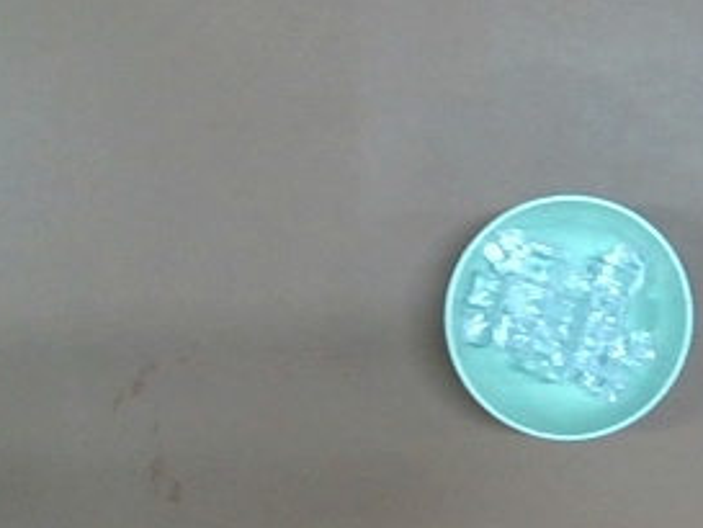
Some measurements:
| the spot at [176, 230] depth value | 0.615 m. |
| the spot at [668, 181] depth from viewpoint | 0.567 m. |
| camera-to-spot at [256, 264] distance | 0.608 m. |
